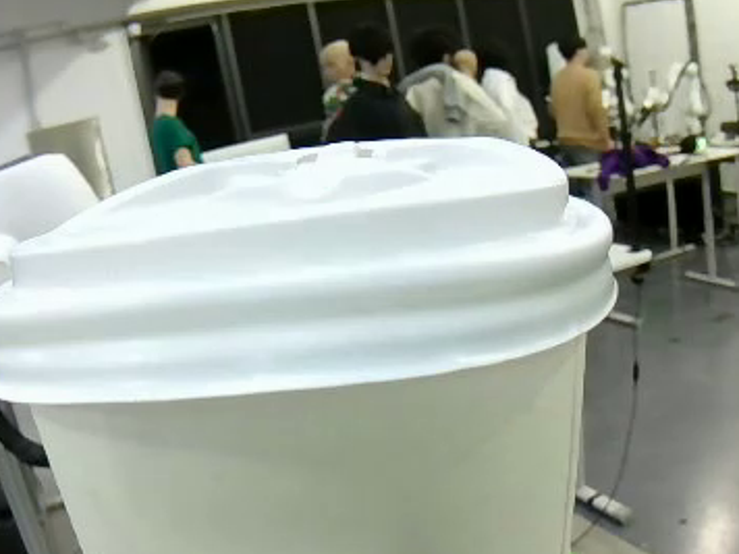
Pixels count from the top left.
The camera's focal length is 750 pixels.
Operator: From the camera, how far is the surface at [592, 469]?
Robot: 266 cm
Operator: So how far is the surface at [63, 81] from the surface at [241, 79]?
Robot: 161 cm
Operator: Judge whether the surface at [235, 104] lies more than 1000 cm away from the camera. Reply YES or NO.
Robot: NO
Operator: From where this photo was taken, how far away is the surface at [63, 81]?
Robot: 616 cm
